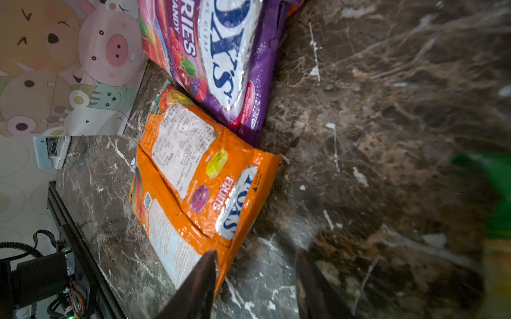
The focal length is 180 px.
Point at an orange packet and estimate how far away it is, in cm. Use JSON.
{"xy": [198, 179], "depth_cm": 11.1}
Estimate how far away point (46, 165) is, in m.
0.40
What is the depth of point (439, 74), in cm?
7.5
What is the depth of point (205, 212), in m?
0.11
